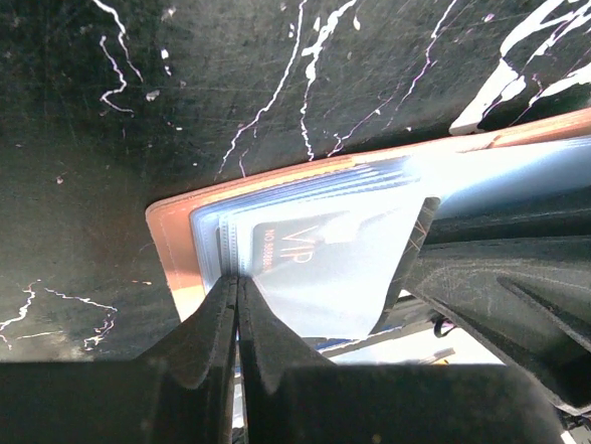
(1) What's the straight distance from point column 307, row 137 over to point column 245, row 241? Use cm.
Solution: around 4 centimetres
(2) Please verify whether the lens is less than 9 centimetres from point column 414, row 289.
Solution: no
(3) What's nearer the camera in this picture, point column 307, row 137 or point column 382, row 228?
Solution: point column 307, row 137
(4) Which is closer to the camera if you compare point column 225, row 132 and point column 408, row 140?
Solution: point column 225, row 132
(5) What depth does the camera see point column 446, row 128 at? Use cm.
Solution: around 13 centimetres
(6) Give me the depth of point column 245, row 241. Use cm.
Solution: around 13 centimetres
